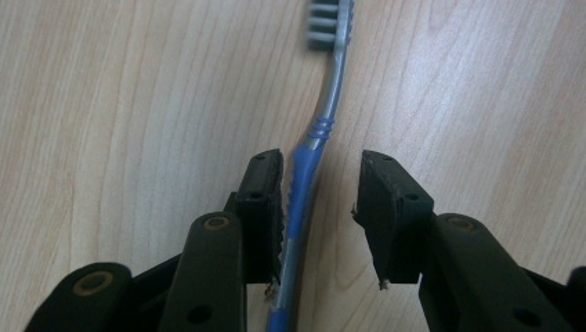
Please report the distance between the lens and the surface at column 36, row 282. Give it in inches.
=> around 5.6 in
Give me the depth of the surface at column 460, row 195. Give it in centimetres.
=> around 12.7 cm
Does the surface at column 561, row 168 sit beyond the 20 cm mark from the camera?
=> no
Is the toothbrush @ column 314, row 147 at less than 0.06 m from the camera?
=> no
